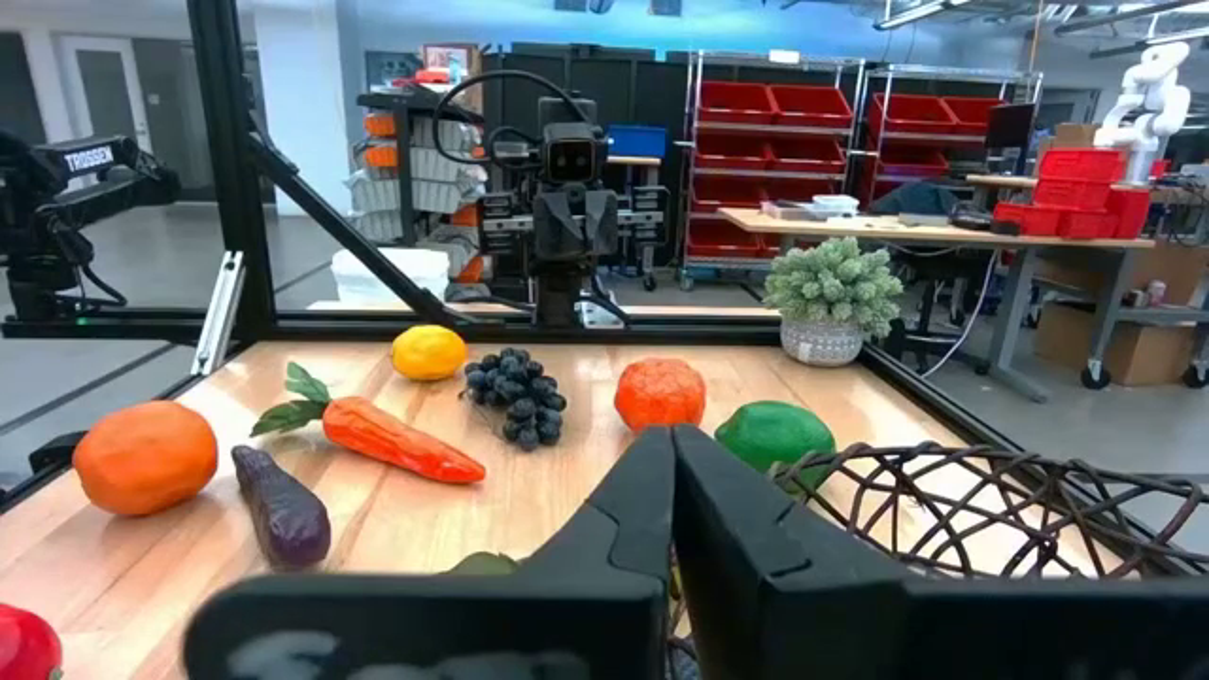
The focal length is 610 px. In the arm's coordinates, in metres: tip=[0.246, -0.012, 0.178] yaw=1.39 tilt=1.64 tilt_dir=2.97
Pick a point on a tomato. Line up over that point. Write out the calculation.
Tomato: at (31, 650)
Going straight down, the gripper lands: below the picture
Error right in the picture ≈ -0.237 m
Error up in the picture ≈ 0.096 m
Picture right, in the arm's axes = (cos(yaw), sin(yaw)) = (cos(1.39), sin(1.39)) = (0.180, 0.984)
Picture up, in the arm's axes = (-sin(yaw), cos(yaw)) = (-0.984, 0.180)
Move = error right × picture right + error up × picture up = -0.237 × (0.180, 0.984) + 0.096 × (-0.984, 0.180) = (-0.137, -0.216) m
Goal = tip + move = (0.246, -0.012) + (-0.137, -0.216) = (0.109, -0.228) m
Length of the move = √((-0.137)² + (-0.216)²) = 0.256 m
Lined up already (within 0.02 m)? 0.256 ≥ 0.02, so no
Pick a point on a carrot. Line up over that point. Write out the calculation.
Carrot: at (363, 427)
Going straight down, the gripper lands: below the picture
Error right in the picture ≈ -0.192 m
Error up in the picture ≈ 0.324 m
Picture right, in the arm's axes = (cos(yaw), sin(yaw)) = (cos(1.39), sin(1.39)) = (0.180, 0.984)
Picture up, in the arm's axes = (-sin(yaw), cos(yaw)) = (-0.984, 0.180)
Move = error right × picture right + error up × picture up = -0.192 × (0.180, 0.984) + 0.324 × (-0.984, 0.180) = (-0.353, -0.131) m
Goal = tip + move = (0.246, -0.012) + (-0.353, -0.131) = (-0.107, -0.143) m
Length of the move = √((-0.353)² + (-0.131)²) = 0.377 m
Lined up already (within 0.02 m)? 0.377 ≥ 0.02, so no
